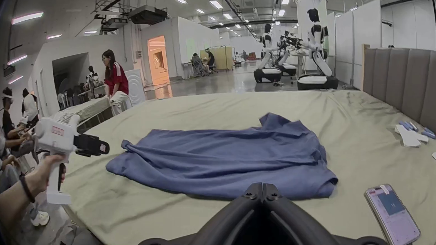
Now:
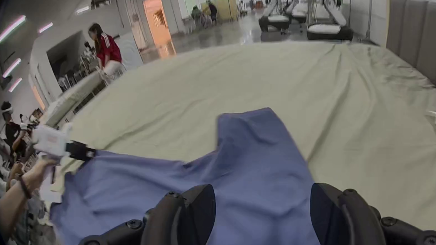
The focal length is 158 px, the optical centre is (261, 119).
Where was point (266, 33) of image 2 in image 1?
[260, 84]
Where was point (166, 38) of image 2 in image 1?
[164, 80]
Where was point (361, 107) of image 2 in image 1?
[339, 127]
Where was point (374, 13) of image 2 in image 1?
[356, 62]
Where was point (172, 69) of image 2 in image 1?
[194, 105]
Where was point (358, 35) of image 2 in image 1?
[343, 84]
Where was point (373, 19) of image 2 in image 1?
[356, 67]
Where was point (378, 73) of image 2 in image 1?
[353, 108]
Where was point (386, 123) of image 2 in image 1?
[356, 134]
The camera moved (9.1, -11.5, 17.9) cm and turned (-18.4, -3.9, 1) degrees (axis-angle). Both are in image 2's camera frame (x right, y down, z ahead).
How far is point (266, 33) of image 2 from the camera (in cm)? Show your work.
Match in image 1: (260, 84)
Lens distortion: too large to triangulate
Estimated depth ≈ 335.6 cm
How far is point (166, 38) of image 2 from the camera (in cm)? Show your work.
Match in image 1: (164, 80)
Lens distortion: too large to triangulate
Estimated depth ≈ 604.8 cm
